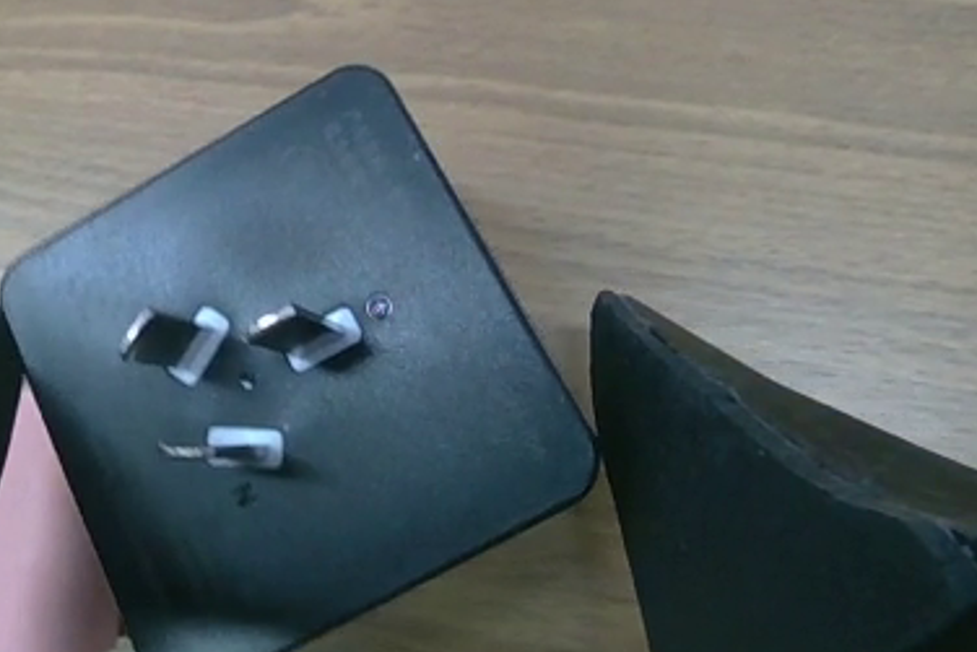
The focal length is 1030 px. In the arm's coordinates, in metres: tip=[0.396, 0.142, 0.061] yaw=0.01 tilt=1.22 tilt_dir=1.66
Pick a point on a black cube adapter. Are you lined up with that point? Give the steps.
Black cube adapter: at (307, 406)
Spot straight below the gripper: (302, 326)
Gap right in the picture: about 0.007 m
Gap up in the picture: about -0.015 m
Picture right, in the arm's axes = (cos(yaw), sin(yaw)) = (cos(0.01), sin(0.01)) = (1.000, 0.010)
Picture up, in the arm's axes = (-sin(yaw), cos(yaw)) = (-0.010, 1.000)
Move = gap right * picture right + gap up * picture up = 0.007 * (1.000, 0.010) + (-0.015) * (-0.010, 1.000) = (0.007, -0.015) m
Goal = tip + move = (0.396, 0.142) + (0.007, -0.015) = (0.403, 0.127) m
Distance to move = sqrt(0.007^2 + (-0.015)^2) = 0.017 m
Lined up (within 0.02 m)? 0.017 < 0.02, so yes
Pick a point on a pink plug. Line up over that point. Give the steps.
Pink plug: at (40, 609)
Spot straight below the gripper: (302, 326)
Gap right in the picture: about -0.044 m
Gap up in the picture: about -0.039 m
Picture right, in the arm's axes = (cos(yaw), sin(yaw)) = (cos(0.01), sin(0.01)) = (1.000, 0.010)
Picture up, in the arm's axes = (-sin(yaw), cos(yaw)) = (-0.010, 1.000)
Move = gap right * picture right + gap up * picture up = -0.044 * (1.000, 0.010) + (-0.039) * (-0.010, 1.000) = (-0.044, -0.039) m
Goal = tip + move = (0.396, 0.142) + (-0.044, -0.039) = (0.352, 0.103) m
Distance to move = sqrt((-0.044)^2 + (-0.039)^2) = 0.059 m
Lined up before moving (within 0.02 m)? 0.059 >= 0.02, so no
